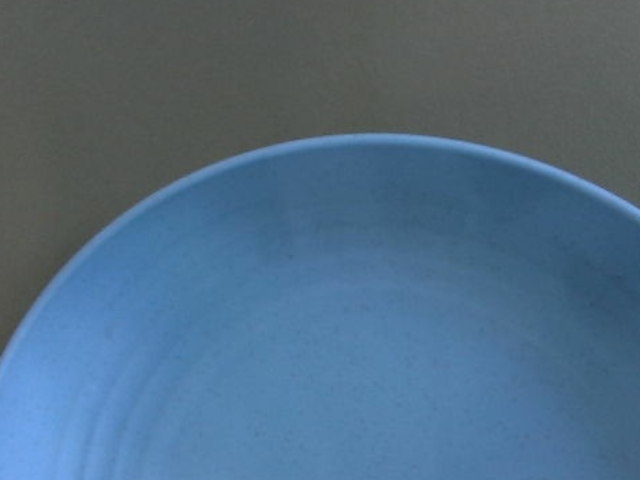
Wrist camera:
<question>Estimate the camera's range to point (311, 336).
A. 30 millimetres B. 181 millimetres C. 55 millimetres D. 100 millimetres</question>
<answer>B</answer>
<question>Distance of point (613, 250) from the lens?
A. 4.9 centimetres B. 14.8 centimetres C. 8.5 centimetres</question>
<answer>B</answer>
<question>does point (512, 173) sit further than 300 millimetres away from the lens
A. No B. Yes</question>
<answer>A</answer>
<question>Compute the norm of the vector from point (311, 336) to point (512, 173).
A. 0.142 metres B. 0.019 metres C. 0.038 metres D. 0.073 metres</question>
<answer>D</answer>
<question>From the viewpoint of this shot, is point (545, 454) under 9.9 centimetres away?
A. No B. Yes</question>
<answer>A</answer>
